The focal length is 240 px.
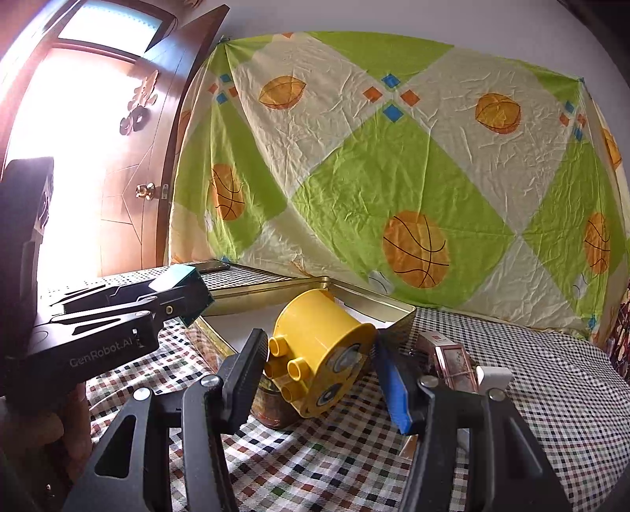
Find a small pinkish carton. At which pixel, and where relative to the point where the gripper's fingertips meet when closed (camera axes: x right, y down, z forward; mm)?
(453,358), offset (149, 61, 97)

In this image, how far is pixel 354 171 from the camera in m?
0.498

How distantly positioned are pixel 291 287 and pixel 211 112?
2.096 feet

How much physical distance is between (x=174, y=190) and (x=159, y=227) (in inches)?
5.90

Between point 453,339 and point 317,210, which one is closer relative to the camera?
point 453,339

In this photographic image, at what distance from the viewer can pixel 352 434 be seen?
0.534 ft

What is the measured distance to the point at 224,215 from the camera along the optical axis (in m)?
0.622

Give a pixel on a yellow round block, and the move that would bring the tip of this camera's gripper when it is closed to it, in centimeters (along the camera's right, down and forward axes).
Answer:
(323, 347), offset (0.1, -0.8, -4.0)

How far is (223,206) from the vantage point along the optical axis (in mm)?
620

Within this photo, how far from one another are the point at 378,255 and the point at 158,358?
0.450 meters

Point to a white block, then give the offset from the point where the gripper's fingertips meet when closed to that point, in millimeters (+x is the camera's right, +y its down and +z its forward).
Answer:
(494, 375), offset (193, 78, 66)

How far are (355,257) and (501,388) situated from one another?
40.8 cm

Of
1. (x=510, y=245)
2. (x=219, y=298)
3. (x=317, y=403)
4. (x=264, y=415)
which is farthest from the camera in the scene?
(x=510, y=245)

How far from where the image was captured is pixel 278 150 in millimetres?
548

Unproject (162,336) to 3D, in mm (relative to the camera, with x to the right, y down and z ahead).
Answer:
(-194, 81, 250)

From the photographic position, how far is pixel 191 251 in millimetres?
727

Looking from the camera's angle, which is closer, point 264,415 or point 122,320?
point 122,320

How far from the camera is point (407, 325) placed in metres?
0.322

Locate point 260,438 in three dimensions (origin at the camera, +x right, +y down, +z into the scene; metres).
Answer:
(-0.043, 0.126, 0.147)

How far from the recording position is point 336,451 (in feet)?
0.469
